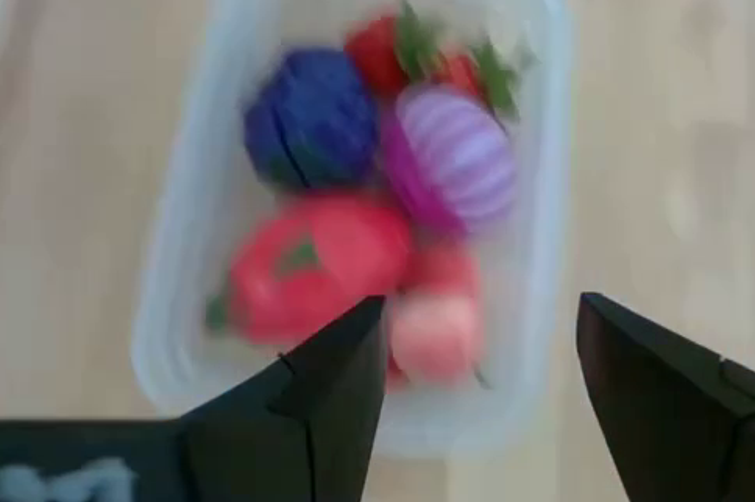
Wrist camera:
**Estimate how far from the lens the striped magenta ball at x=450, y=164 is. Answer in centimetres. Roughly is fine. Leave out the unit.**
17

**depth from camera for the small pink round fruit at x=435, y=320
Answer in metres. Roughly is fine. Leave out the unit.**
0.16

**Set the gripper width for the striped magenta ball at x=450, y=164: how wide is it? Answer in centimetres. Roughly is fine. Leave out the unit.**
5

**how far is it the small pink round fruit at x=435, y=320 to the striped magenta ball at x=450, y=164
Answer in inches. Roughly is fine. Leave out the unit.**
2

